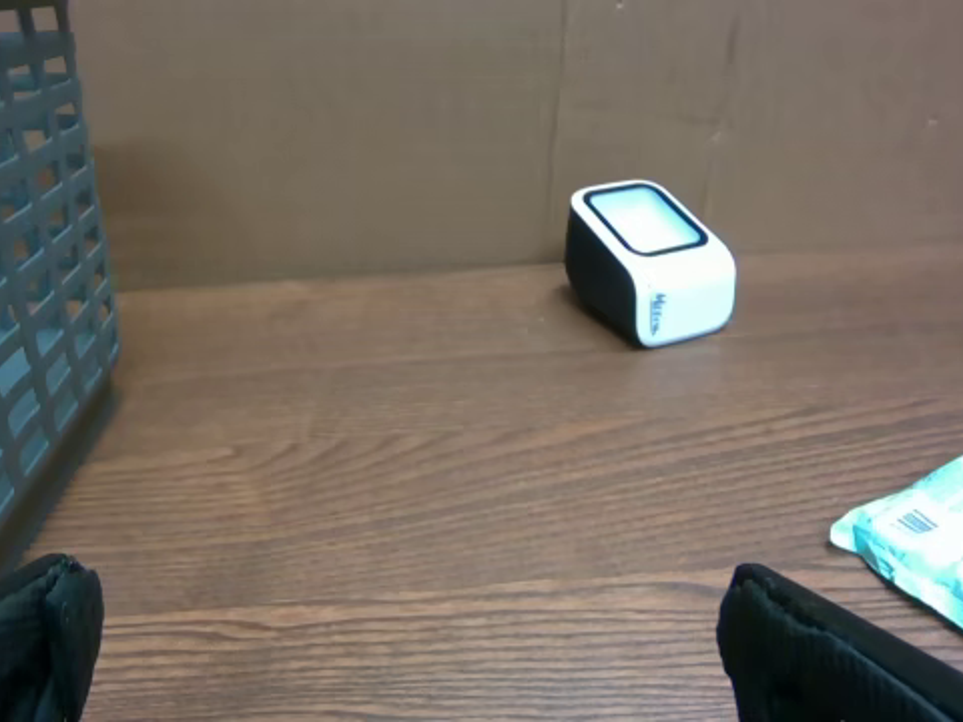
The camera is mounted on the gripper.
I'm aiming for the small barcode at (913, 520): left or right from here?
right

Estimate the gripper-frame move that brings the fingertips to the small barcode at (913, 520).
Right 9.3 inches, then down 4.8 inches, then forward 6.4 inches

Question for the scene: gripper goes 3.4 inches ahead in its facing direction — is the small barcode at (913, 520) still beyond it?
Yes

